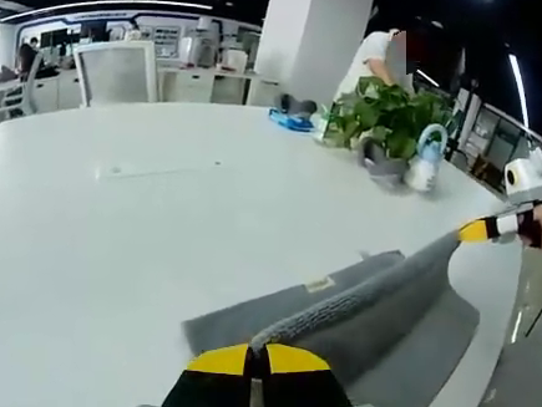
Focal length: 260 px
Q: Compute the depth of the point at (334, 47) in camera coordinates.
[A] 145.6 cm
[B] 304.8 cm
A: [B]
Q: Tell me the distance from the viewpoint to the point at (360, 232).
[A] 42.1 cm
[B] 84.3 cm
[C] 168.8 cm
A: [A]
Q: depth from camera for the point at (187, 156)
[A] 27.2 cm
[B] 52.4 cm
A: [B]
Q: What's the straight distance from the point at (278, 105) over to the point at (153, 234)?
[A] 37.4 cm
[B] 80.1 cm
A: [B]
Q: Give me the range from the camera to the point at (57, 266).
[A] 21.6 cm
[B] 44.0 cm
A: [A]
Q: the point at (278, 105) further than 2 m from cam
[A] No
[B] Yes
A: [A]
